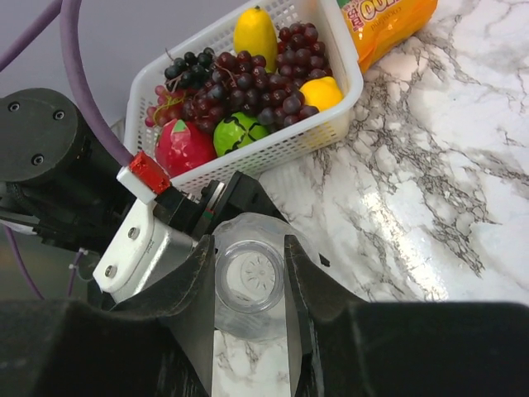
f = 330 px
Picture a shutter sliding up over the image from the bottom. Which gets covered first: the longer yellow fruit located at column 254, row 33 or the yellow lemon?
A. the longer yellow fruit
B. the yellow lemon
B.
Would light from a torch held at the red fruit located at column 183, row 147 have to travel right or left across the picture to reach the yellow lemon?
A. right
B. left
A.
